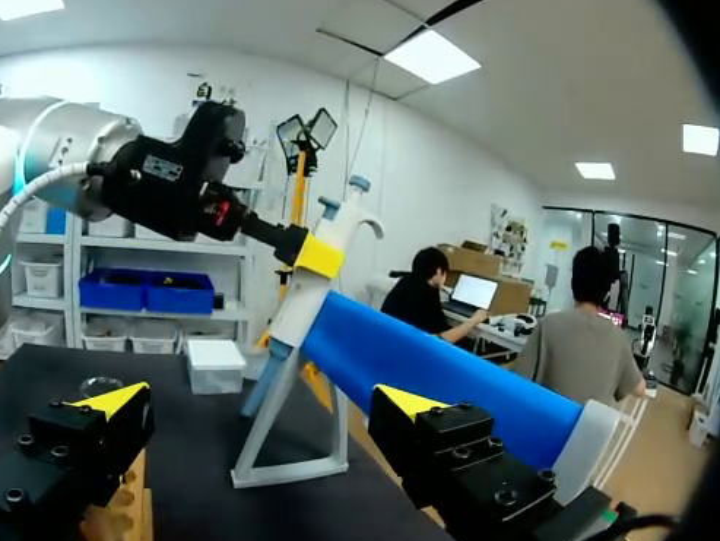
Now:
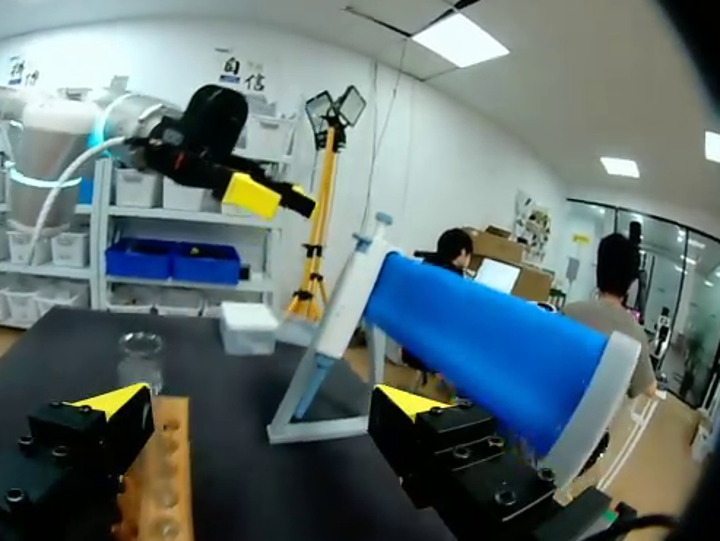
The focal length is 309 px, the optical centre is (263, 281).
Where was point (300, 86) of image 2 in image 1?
[271, 111]
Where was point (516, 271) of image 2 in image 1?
[493, 284]
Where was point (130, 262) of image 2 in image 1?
[104, 293]
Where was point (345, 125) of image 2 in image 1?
[316, 148]
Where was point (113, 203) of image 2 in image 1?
[85, 233]
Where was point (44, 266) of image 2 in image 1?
[19, 297]
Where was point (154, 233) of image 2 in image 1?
[127, 263]
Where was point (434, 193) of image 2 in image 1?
[408, 212]
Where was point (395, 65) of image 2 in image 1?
[366, 85]
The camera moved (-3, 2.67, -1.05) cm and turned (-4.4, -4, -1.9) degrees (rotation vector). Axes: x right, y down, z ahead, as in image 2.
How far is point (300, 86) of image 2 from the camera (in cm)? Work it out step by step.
Match in image 1: (271, 111)
Lens distortion: too large to triangulate
Depth by eye ≈ 217.1 cm
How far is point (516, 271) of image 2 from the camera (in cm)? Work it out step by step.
Match in image 1: (493, 284)
Lens distortion: too large to triangulate
Depth by eye ≈ 149.5 cm
